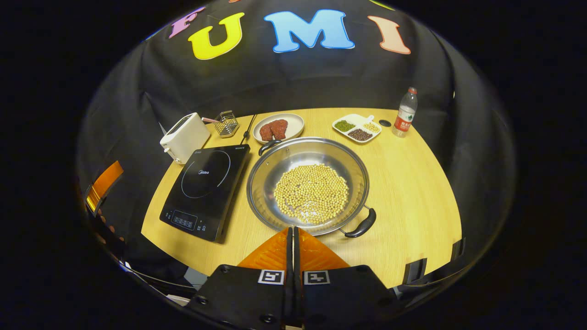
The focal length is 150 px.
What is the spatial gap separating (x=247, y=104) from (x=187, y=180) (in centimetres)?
52.5

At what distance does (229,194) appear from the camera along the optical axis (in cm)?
34.7

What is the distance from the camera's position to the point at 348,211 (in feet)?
0.91

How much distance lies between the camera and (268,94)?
0.62 meters

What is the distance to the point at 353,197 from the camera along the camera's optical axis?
0.980 ft

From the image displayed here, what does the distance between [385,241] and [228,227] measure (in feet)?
1.28

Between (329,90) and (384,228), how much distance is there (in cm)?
64.6

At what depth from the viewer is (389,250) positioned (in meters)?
0.22

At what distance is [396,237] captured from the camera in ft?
0.78

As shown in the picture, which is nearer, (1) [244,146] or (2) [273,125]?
(1) [244,146]

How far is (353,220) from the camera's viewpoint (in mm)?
296

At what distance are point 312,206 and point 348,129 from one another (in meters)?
0.34

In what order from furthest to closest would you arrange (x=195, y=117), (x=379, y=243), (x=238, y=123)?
1. (x=238, y=123)
2. (x=195, y=117)
3. (x=379, y=243)

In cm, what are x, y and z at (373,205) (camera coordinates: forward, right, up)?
(30.8, 19.0, -10.0)

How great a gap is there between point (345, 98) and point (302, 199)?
572mm

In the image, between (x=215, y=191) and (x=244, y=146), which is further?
(x=244, y=146)

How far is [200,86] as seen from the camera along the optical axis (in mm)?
552

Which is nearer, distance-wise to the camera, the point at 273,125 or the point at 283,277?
the point at 283,277

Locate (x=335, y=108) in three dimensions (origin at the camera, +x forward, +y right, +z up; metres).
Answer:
(0.642, 0.200, 0.332)

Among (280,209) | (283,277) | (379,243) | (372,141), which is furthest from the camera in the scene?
(372,141)

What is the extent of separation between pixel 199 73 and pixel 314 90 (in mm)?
616

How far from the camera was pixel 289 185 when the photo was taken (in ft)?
1.28

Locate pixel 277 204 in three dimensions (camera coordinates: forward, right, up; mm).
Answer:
(361, -45, -103)
